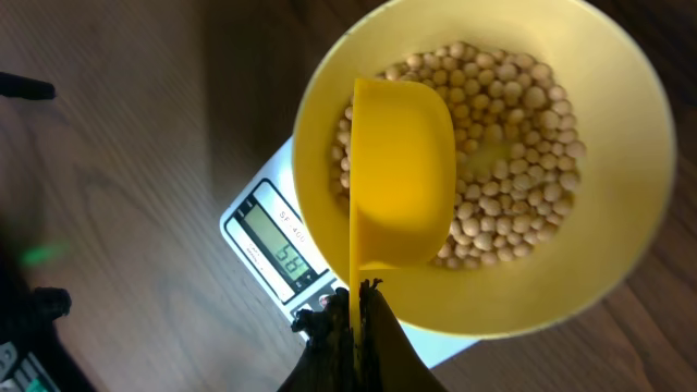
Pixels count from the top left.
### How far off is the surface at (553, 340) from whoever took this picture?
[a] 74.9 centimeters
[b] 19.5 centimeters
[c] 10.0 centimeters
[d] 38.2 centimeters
[b] 19.5 centimeters

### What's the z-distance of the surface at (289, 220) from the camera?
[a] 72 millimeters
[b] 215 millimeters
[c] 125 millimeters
[b] 215 millimeters

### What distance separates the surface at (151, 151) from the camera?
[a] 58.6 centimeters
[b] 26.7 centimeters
[b] 26.7 centimeters

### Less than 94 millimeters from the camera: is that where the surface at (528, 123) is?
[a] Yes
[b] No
[b] No

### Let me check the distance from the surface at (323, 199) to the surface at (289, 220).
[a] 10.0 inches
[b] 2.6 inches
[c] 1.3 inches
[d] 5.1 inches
[b] 2.6 inches

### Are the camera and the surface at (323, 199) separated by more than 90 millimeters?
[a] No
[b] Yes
[b] Yes

